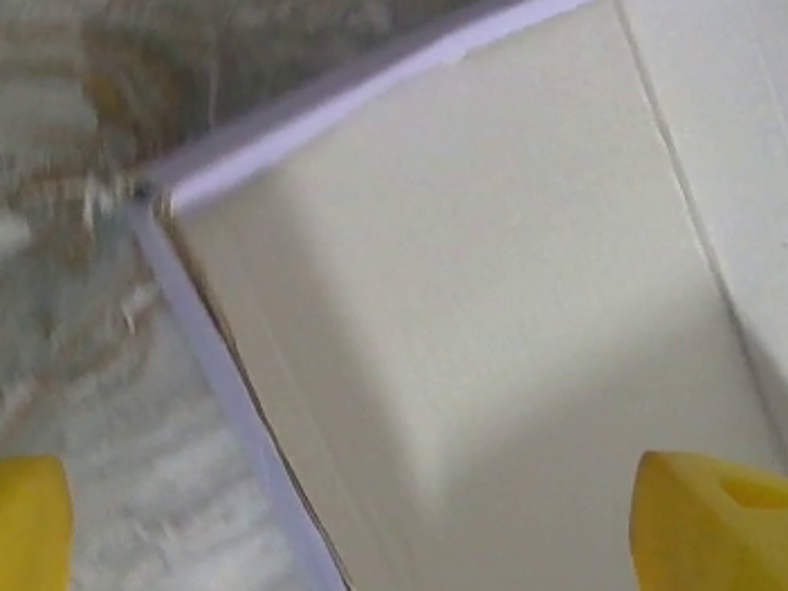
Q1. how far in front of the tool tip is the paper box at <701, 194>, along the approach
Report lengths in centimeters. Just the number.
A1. 15.0

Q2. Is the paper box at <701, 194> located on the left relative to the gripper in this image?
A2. no

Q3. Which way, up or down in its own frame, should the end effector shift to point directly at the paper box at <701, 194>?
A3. down

